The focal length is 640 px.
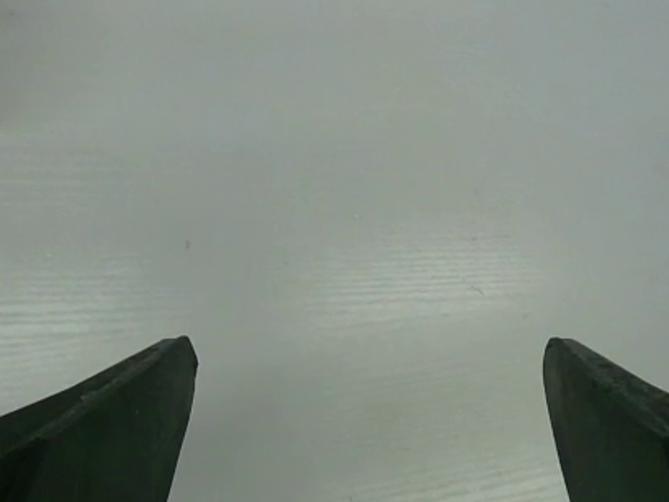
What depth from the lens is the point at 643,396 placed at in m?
0.099

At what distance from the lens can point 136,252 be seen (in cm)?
28.6

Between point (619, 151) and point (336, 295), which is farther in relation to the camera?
point (619, 151)

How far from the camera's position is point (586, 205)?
1.145 feet

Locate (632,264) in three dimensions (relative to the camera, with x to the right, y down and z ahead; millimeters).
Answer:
(170, 7, 350)

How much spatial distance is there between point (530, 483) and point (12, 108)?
0.297 metres

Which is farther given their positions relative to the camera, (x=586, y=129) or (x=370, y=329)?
(x=586, y=129)

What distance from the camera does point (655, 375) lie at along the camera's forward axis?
0.342 meters

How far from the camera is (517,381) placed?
0.321m

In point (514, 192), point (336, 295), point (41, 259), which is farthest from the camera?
point (514, 192)

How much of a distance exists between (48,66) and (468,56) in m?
0.204

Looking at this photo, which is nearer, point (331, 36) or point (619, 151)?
point (331, 36)

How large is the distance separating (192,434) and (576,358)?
0.199 m

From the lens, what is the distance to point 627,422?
0.312 ft

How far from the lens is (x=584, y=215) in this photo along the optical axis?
0.348m

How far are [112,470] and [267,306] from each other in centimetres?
18.7

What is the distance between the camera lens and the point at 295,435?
0.290 meters

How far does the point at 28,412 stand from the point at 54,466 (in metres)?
0.014

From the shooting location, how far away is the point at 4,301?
0.888 ft

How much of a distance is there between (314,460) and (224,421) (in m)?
0.045

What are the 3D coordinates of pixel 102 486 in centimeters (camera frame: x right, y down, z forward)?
(-3.8, 3.9, 10.7)

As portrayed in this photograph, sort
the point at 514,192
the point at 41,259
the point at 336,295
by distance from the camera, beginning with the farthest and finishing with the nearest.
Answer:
1. the point at 514,192
2. the point at 336,295
3. the point at 41,259

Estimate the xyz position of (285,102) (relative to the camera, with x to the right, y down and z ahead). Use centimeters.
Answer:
(-2.3, -7.1, 31.5)
